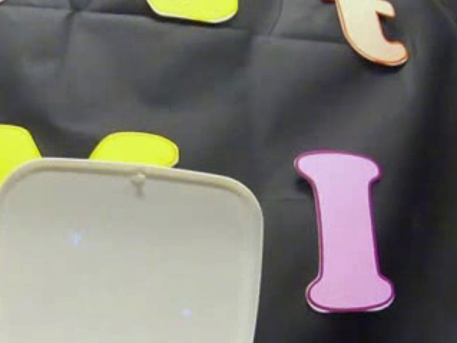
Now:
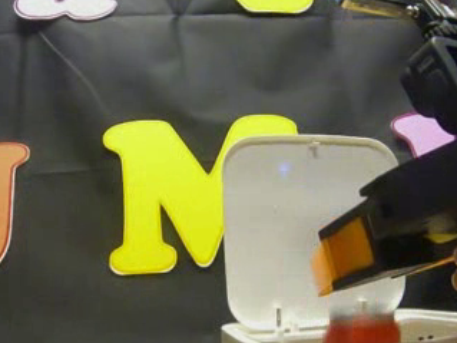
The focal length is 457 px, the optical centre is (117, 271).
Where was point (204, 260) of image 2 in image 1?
hidden
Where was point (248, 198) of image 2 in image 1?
[31, 239]
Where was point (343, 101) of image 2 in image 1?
[243, 127]
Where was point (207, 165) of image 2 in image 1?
hidden
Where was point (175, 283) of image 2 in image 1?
hidden
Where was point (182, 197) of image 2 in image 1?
hidden
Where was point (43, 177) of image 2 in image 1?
out of view
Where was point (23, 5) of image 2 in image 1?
out of view
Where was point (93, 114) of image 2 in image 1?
out of view
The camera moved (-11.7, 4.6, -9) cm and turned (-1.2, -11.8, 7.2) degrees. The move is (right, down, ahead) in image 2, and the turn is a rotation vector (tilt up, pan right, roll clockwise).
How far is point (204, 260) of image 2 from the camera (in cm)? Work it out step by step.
In image 1: hidden, so can't triangulate
Depth by eye ≈ 72.8 cm
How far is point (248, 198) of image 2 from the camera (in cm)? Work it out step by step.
In image 1: (31, 239)
Lens distortion: too large to triangulate
Depth by eye ≈ 39.2 cm
